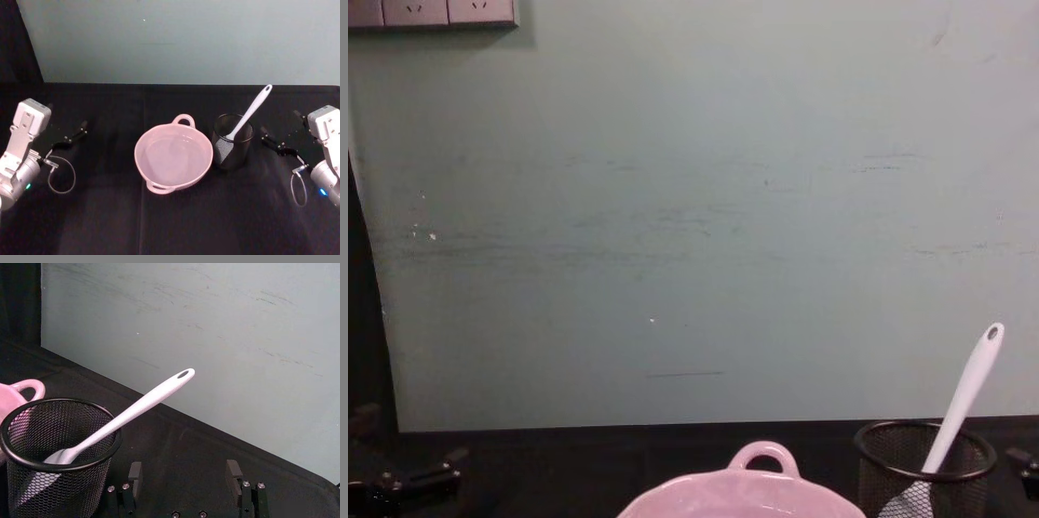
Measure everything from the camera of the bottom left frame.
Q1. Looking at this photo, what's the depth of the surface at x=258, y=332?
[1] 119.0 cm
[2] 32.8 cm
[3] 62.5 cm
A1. [3]

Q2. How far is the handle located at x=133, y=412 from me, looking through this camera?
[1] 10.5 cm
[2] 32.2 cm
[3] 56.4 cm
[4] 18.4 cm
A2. [4]

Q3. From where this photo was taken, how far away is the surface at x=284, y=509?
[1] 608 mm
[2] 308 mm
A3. [2]

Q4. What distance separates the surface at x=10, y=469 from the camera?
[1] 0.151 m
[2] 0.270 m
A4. [1]

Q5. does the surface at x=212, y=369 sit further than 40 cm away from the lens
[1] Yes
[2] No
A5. [1]

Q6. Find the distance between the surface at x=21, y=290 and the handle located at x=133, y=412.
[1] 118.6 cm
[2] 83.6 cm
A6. [2]

